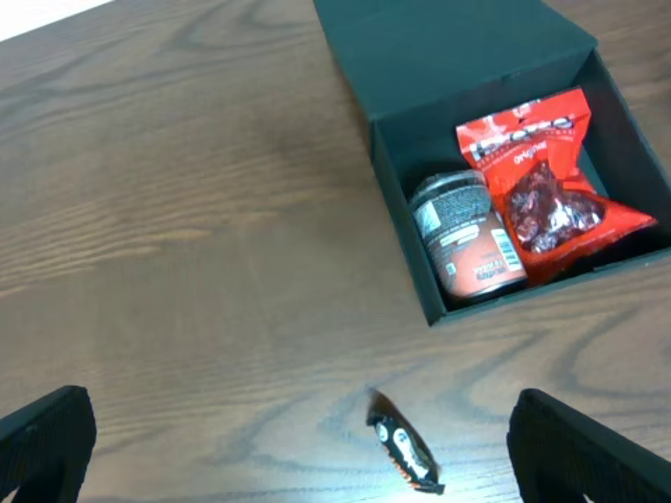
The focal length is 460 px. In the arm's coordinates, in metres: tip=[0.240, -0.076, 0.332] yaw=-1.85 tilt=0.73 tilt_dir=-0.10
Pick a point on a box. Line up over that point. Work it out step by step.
Box: pixel (448, 60)
Where the gripper would land: (353, 383)
Error right in the picture ≈ 0.095 m
Error up in the picture ≈ 0.286 m
Picture right, in the arm's axes = (cos(yaw), sin(yaw)) = (cos(-1.85), sin(-1.85)) = (-0.276, -0.961)
Picture up, in the arm's axes = (-sin(yaw), cos(yaw)) = (0.961, -0.276)
Move = error right * picture right + error up * picture up = 0.095 * (-0.276, -0.961) + 0.286 * (0.961, -0.276) = (0.249, -0.170) m
New position = tip + move = (0.240, -0.076) + (0.249, -0.170) = (0.489, -0.246) m
Length of the move = sqrt(0.249^2 + (-0.170)^2) = 0.301 m
Lined up before moving (within 0.02 m)? 0.301 >= 0.02, so no
